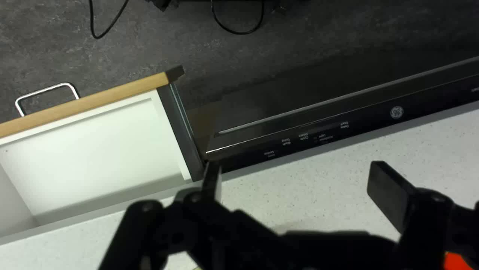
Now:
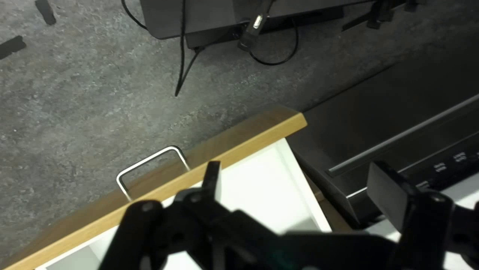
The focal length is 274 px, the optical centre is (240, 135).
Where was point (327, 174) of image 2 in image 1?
[213, 135]
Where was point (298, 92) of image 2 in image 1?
[257, 66]
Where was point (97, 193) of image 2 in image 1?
hidden
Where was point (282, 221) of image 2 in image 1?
[158, 165]
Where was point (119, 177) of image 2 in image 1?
[17, 101]
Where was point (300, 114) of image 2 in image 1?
[162, 72]
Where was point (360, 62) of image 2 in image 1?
[321, 47]
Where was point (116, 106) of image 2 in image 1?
[78, 45]
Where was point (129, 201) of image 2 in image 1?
[12, 120]
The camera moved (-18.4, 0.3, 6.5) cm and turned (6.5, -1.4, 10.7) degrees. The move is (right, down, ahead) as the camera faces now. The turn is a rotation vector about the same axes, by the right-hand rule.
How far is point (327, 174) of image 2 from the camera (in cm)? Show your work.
Same point in image 1: (213, 135)
Lens distortion: small
With the camera's turn undone = (213, 135) rotated by (-6.5, 1.4, -10.7) degrees = (223, 170)
Disparity in x = 223 - 327 = -104 px
Pixels from centre = 223 - 240 = -17 px
Depth = (focal length × move right - pixels from centre × move ahead) / disparity = (274 × (-18.4) - (-17) × 6.5) / (-104) = (-5041.6 - (-110.5)) / (-104) = -4931.1 / (-104) = 47.4 cm
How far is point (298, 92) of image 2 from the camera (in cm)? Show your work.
Same point in image 1: (257, 66)
Lens distortion: small
With the camera's turn undone = (257, 66) rotated by (-6.5, 1.4, -10.7) degrees = (253, 96)
Disparity in x = 253 - 298 = -45 px
Pixels from centre = 253 - 240 = 13 px
Depth = (focal length × move right - pixels from centre × move ahead) / disparity = (274 × (-18.4) - 13 × 6.5) / (-45) = (-5041.6 - 84.5) / (-45) = -5126.1 / (-45) = 113.9 cm
